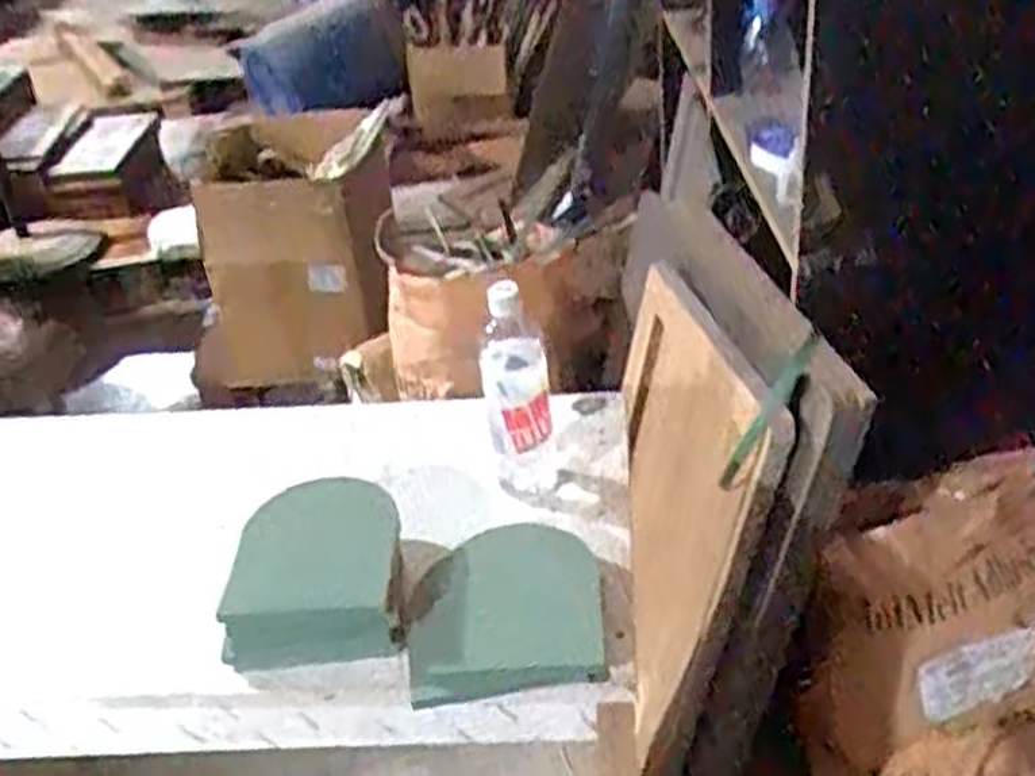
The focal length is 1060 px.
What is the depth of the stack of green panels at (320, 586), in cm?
96.7
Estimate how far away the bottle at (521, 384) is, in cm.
103.8
